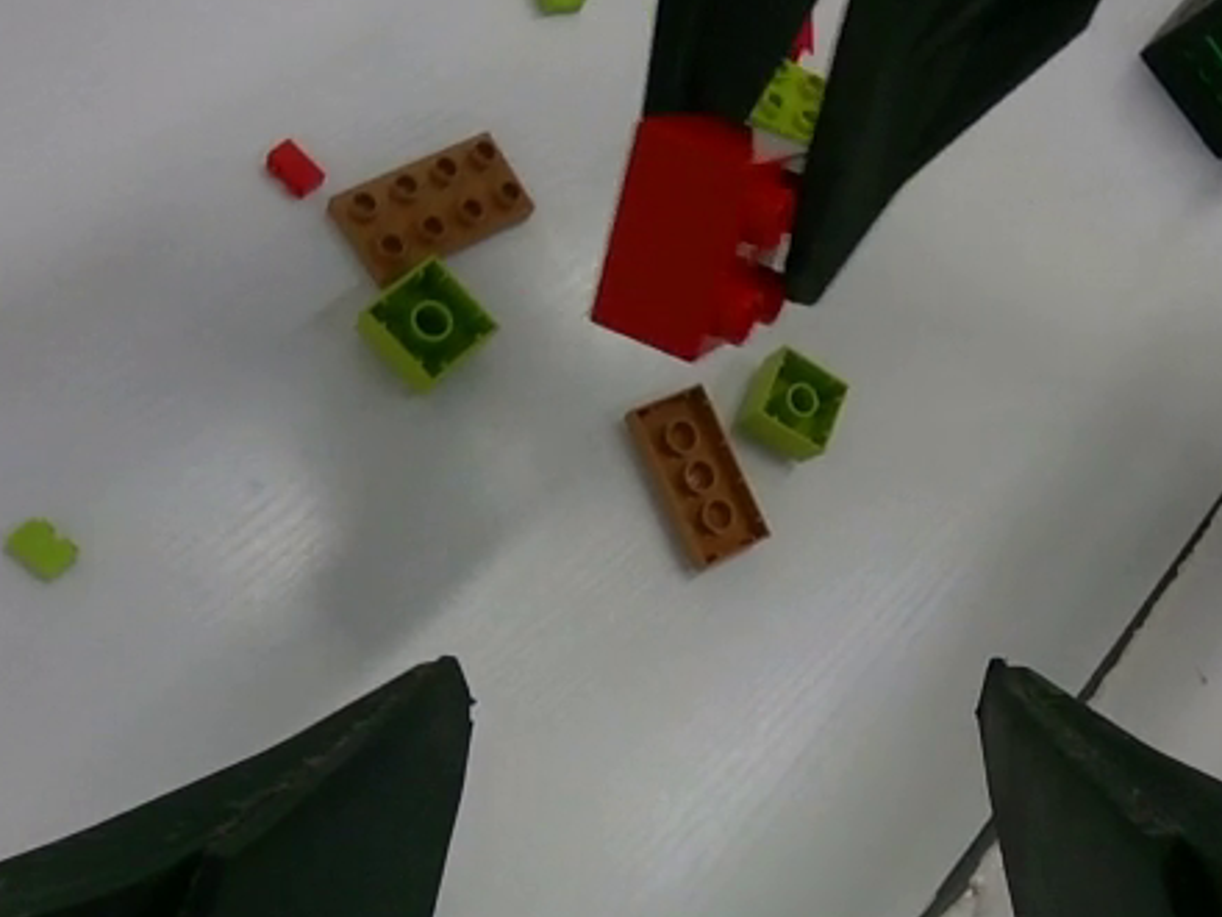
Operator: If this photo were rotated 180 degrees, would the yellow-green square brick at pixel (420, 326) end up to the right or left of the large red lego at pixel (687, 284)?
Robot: right
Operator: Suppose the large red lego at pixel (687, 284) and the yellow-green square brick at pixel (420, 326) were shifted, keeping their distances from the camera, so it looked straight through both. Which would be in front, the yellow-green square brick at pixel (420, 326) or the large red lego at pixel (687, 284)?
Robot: the large red lego
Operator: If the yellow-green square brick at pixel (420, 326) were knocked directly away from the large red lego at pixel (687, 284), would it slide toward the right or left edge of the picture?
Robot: left
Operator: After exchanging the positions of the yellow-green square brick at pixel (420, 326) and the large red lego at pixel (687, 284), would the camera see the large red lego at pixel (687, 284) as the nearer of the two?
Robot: no
